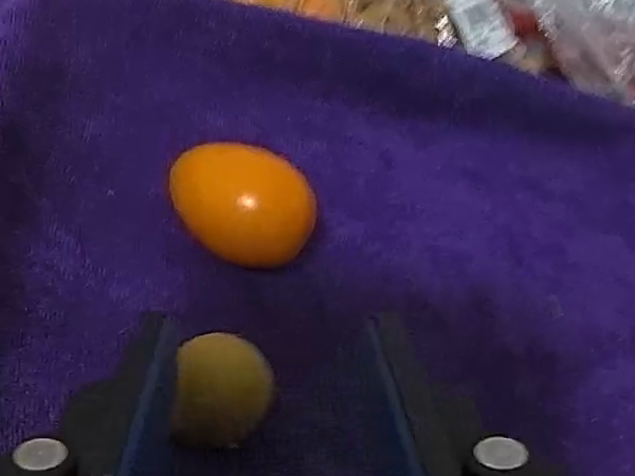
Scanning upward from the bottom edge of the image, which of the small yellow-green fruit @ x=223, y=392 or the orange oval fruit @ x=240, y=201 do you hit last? The orange oval fruit.
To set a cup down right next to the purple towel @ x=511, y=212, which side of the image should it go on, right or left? Right.
